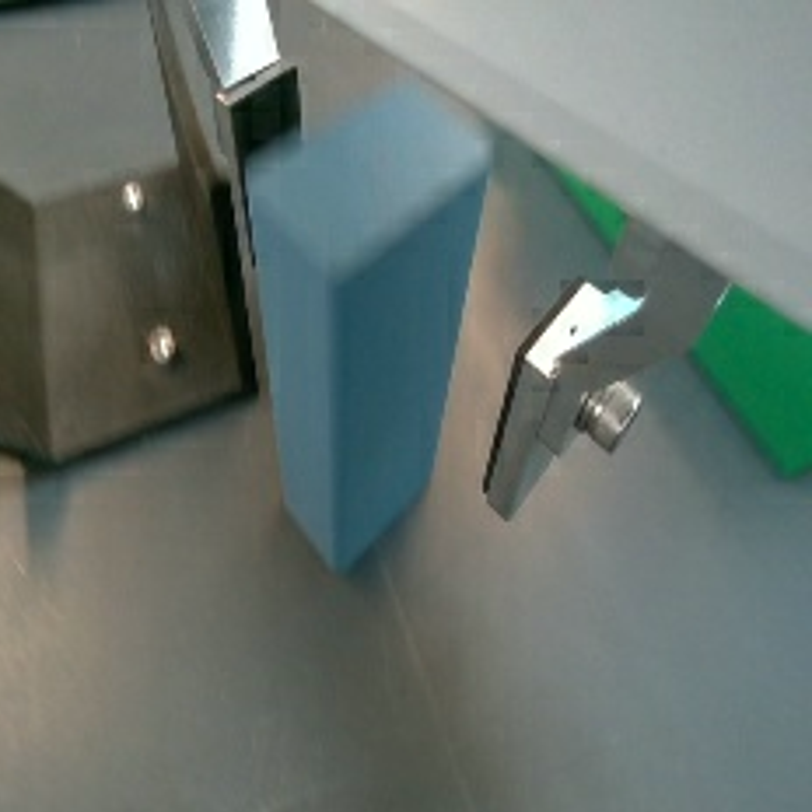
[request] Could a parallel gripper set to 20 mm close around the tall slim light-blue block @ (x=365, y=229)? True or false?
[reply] False
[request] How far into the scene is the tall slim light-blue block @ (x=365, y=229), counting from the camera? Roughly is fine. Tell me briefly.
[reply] The distance between the lens and the tall slim light-blue block @ (x=365, y=229) is 11 cm.
